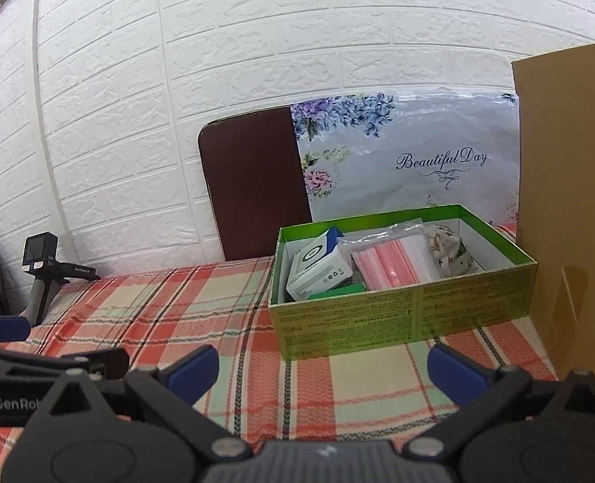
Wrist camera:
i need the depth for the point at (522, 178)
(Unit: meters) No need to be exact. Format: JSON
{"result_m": 0.30}
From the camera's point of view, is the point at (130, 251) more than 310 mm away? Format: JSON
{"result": true}
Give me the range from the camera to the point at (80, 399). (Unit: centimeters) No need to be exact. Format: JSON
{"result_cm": 7}
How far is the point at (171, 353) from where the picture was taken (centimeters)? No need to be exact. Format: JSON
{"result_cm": 35}
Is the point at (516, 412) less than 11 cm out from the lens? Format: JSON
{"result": true}
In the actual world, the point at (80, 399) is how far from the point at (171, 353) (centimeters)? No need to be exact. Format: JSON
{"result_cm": 31}
